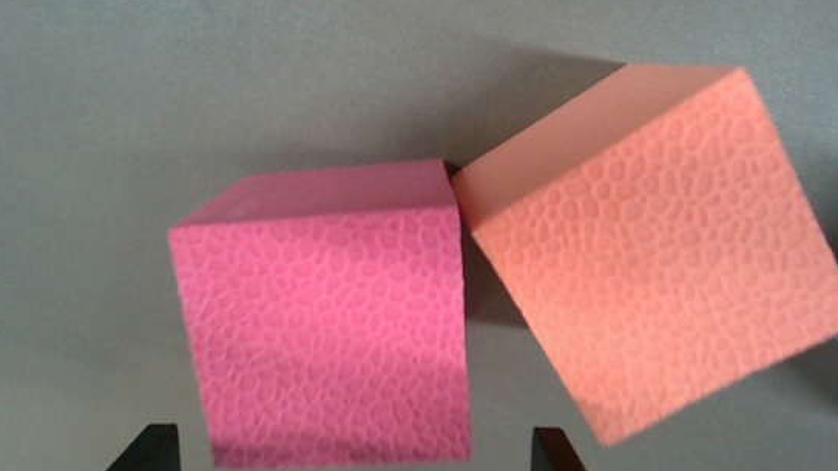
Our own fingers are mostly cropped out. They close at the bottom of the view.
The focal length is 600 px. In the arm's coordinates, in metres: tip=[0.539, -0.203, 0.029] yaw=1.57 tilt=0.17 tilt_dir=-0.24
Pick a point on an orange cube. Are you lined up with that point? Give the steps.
Orange cube: pixel (658, 266)
Where the gripper would land: (365, 391)
Offset right in the image ≈ 0.066 m
Offset up in the image ≈ 0.063 m
Image right, in the arm's axes = (cos(yaw), sin(yaw)) = (cos(1.57), sin(1.57)) = (0.001, 1.000)
Image up, in the arm's axes = (-sin(yaw), cos(yaw)) = (-1.000, 0.001)
Move = offset right · image right + offset up · image up = 0.066 · (0.001, 1.000) + 0.063 · (-1.000, 0.001) = (-0.063, 0.066) m
Goal = tip + move = (0.539, -0.203) + (-0.063, 0.066) = (0.476, -0.137) m
Length of the move = √((-0.063)² + 0.066²) = 0.091 m
Lined up (within 0.02 m)? 0.091 ≥ 0.02, so no
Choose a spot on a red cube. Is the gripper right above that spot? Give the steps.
Red cube: pixel (334, 318)
Where the gripper would land: (365, 391)
Offset right in the image ≈ 0.000 m
Offset up in the image ≈ 0.052 m
Image right, in the arm's axes = (cos(yaw), sin(yaw)) = (cos(1.57), sin(1.57)) = (0.001, 1.000)
Image up, in the arm's axes = (-sin(yaw), cos(yaw)) = (-1.000, 0.001)
Move = offset right · image right + offset up · image up = 0.000 · (0.001, 1.000) + 0.052 · (-1.000, 0.001) = (-0.052, 0.000) m
Goal = tip + move = (0.539, -0.203) + (-0.052, 0.000) = (0.487, -0.203) m
Length of the move = √((-0.052)² + 0.000²) = 0.052 m
Lined up (within 0.02 m)? 0.052 ≥ 0.02, so no
